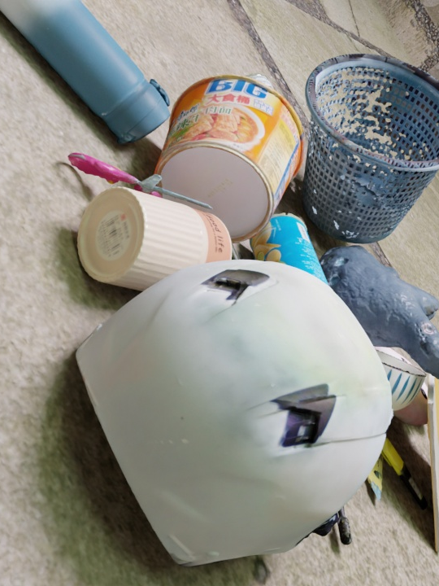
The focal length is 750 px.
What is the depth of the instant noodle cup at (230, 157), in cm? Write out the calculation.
Opposite edges: (173, 104), (285, 192)
Actual size across the line of sight ≈ 14.5 cm
Apparent size = √((285 - 173)² + (192 - 104)²) = 142 px
Depth = focal length × actual size / apparent size = 750 × 14.5 / 142 = 76.6 cm
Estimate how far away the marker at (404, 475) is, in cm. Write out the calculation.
Opposite edges: (384, 445), (426, 508)
Actual size across the line of sight ≈ 8.8 cm
Apparent size = √((426 - 384)² + (508 - 445)²) = 76 px
Depth = focal length × actual size / apparent size = 750 × 8.8 / 76 = 86.8 cm
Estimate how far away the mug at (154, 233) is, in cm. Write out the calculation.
Opposite edges: (81, 215), (231, 259)
Actual size across the line of sight ≈ 13.4 cm
Apparent size = √((231 - 81)² + (259 - 215)²) = 156 px
Depth = focal length × actual size / apparent size = 750 × 13.4 / 156 = 64.4 cm
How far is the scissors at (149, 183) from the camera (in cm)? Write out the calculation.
Opposite edges: (72, 165), (209, 205)
Actual size across the line of sight ≈ 12.8 cm
Apparent size = √((209 - 72)² + (205 - 165)²) = 143 px
Depth = focal length × actual size / apparent size = 750 × 12.8 / 143 = 67.1 cm
